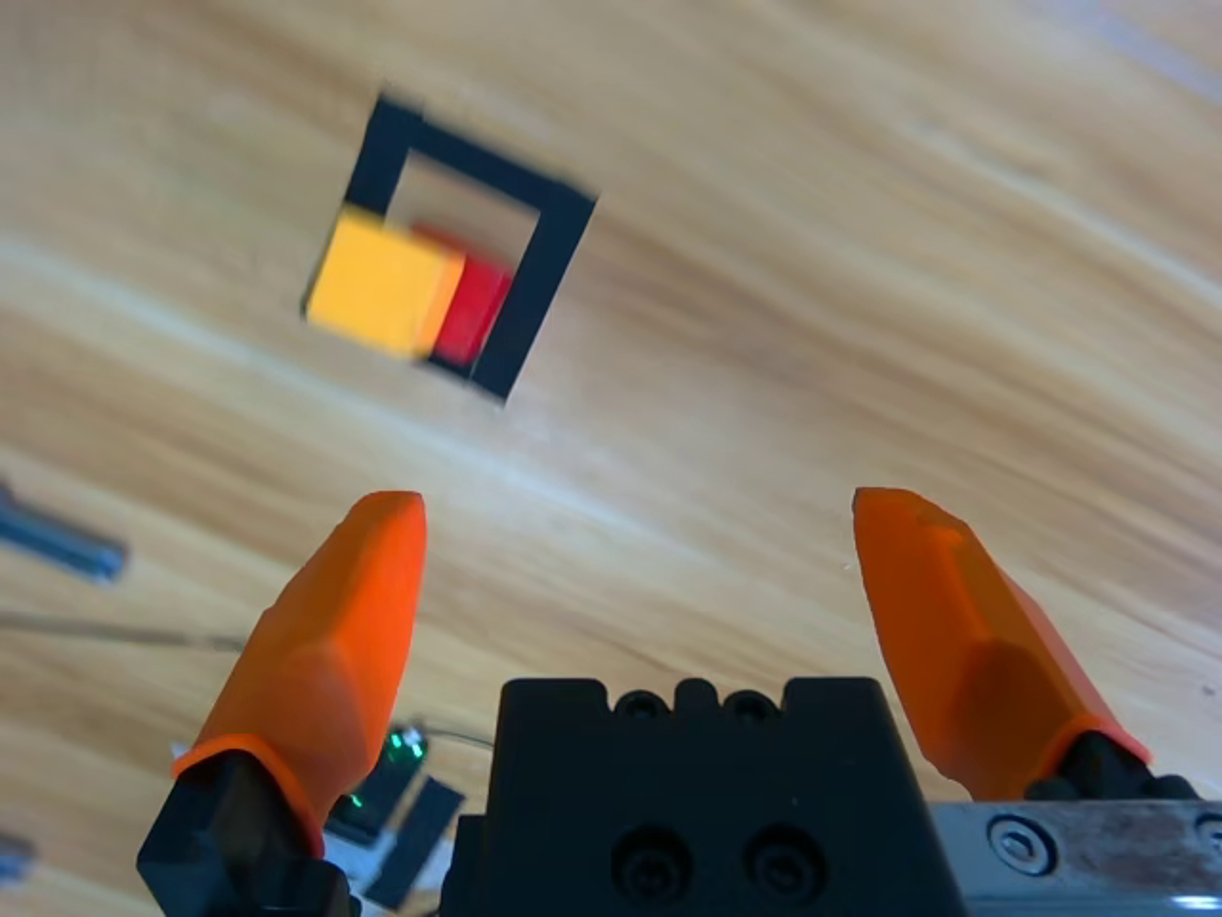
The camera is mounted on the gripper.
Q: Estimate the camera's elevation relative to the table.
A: It's 347 mm up.
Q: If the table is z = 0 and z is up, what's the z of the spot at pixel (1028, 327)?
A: It's 0 mm up.
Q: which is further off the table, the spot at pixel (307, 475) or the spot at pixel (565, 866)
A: It's the spot at pixel (565, 866).
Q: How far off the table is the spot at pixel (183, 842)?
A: Its height is 285 mm.
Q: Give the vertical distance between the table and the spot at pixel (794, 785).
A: Its height is 286 mm.
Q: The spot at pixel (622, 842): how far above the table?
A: Its height is 291 mm.
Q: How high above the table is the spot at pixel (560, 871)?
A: It's 294 mm up.
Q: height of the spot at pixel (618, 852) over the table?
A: It's 292 mm up.
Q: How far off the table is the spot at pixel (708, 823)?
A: It's 290 mm up.
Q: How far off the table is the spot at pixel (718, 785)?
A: It's 286 mm up.
